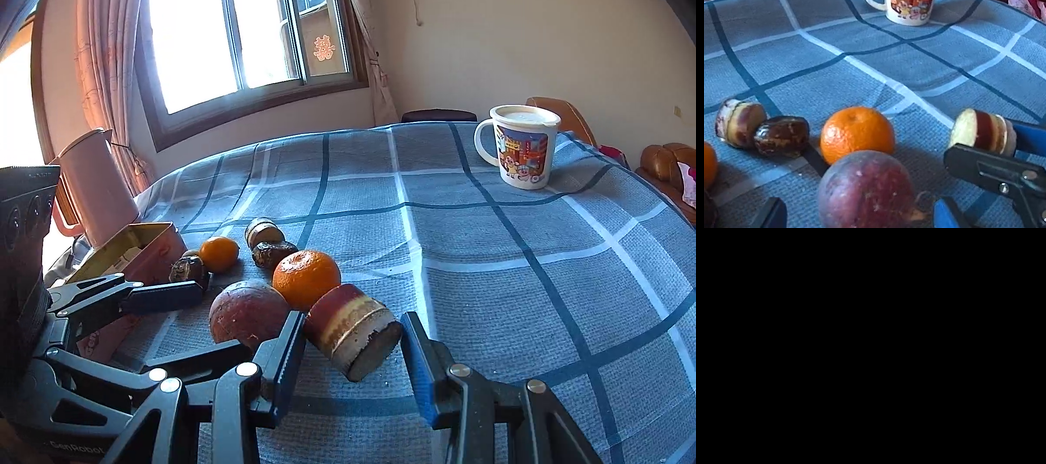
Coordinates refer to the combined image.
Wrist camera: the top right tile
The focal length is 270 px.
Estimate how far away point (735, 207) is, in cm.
15.2
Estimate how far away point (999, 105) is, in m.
0.253
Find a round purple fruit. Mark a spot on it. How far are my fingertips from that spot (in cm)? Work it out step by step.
Where the fingertips would meet: pixel (859, 202), depth ≈ 13.1 cm
Round purple fruit: pixel (866, 201), depth ≈ 11.5 cm
Forward = object depth − fingertip depth = 11.5 − 13.1 = -1.6 cm
Right of the fingertips ≈ 0.3 cm
Down from the fingertips ≈ -0.5 cm
Total distance = √(forward² + right² + down²) = √((-1.6)² + 0.3² + (-0.5)²) = 1.7 cm
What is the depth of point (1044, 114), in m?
0.247
